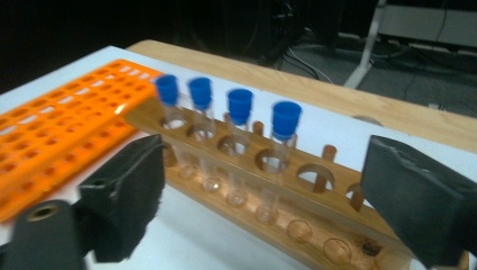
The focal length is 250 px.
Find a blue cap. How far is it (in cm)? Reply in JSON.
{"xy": [239, 96], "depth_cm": 14.9}
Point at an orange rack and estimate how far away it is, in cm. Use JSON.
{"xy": [62, 129], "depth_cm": 26.3}
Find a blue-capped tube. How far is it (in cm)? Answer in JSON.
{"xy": [287, 109], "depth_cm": 13.6}
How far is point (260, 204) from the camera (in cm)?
21.5
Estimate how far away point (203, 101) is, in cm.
16.5
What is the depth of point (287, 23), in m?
1.753
